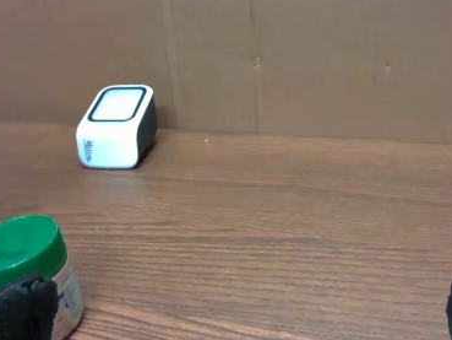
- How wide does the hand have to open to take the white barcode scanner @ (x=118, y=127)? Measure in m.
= 0.11
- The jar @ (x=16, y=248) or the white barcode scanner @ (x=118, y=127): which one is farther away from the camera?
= white barcode scanner
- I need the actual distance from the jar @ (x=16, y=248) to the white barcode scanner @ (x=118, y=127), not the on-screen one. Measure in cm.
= 29
